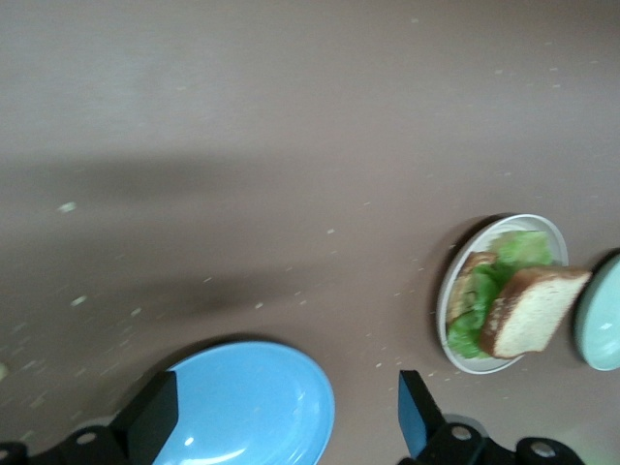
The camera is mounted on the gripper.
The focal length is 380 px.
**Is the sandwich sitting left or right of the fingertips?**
Right, judging by the image.

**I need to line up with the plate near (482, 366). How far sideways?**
8.5 inches right to line up with the plate.

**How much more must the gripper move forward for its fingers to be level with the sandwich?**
7.6 inches.

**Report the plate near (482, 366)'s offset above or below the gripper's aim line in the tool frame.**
The gripper should go 4.8 inches down.

